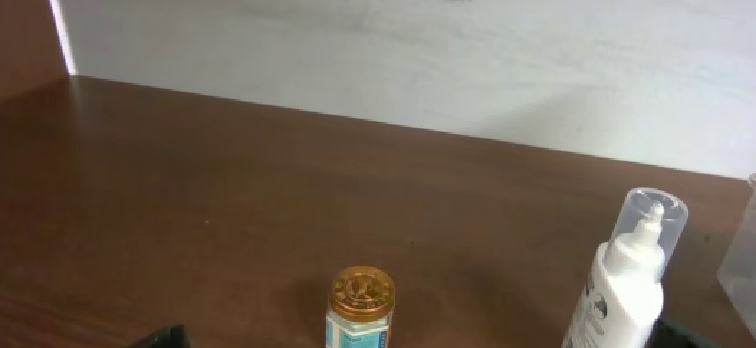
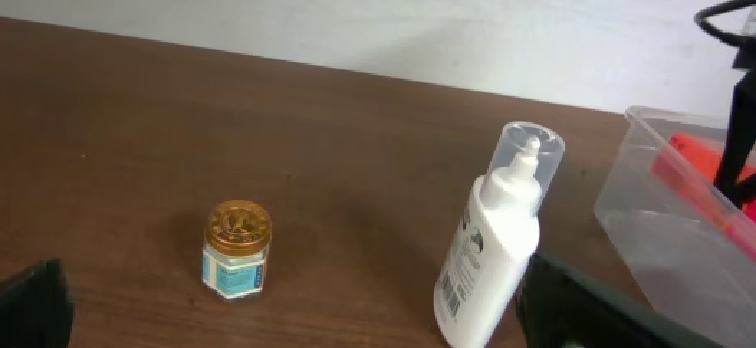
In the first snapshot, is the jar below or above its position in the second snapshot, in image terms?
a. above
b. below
b
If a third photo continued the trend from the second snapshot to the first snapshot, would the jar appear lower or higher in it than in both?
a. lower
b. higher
a
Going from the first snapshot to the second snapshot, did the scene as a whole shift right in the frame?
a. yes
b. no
b
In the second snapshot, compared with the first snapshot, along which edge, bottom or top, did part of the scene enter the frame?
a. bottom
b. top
a
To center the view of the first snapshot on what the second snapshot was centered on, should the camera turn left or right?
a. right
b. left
a
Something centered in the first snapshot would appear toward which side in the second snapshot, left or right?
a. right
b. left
b
